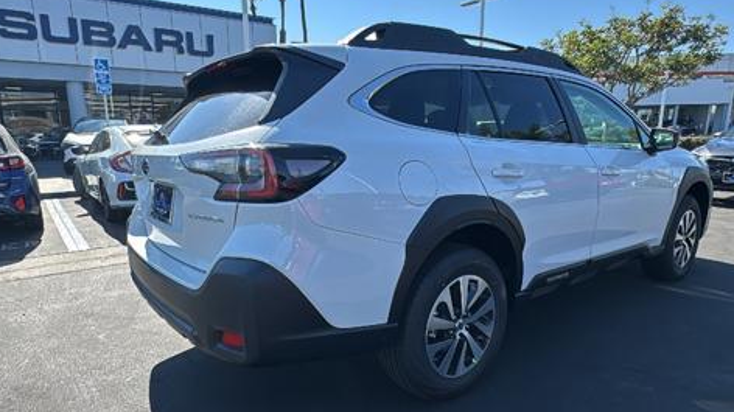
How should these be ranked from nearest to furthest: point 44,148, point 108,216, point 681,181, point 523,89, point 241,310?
point 241,310
point 523,89
point 681,181
point 108,216
point 44,148

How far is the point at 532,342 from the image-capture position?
3460mm

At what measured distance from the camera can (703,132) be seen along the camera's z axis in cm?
4288

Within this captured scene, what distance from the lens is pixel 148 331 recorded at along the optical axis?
11.7 feet

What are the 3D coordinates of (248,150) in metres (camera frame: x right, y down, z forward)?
(-0.49, -0.23, 2.04)

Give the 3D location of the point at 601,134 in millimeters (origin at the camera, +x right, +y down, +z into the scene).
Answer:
(1717, -521, 3777)

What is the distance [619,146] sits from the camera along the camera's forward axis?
12.7 feet

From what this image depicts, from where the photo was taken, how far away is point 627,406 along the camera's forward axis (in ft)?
8.81

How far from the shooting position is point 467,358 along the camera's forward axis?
278cm

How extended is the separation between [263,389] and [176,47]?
2286 centimetres

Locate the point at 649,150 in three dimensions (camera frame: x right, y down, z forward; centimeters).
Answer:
(227, -44, 414)

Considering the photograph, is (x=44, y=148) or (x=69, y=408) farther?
(x=44, y=148)

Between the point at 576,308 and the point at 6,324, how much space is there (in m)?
4.52

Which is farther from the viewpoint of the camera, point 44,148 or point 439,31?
point 44,148

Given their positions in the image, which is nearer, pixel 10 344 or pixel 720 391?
pixel 720 391

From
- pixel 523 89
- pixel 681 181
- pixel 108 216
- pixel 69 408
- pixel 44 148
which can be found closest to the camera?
pixel 69 408

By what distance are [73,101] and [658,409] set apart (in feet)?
75.2

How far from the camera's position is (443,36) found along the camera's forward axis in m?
2.92

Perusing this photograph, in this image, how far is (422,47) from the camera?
2.76 metres

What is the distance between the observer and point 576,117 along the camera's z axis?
3548 mm

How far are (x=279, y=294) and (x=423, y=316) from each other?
0.82m

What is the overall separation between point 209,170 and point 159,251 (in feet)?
2.33

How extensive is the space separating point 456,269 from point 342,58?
1.19 meters
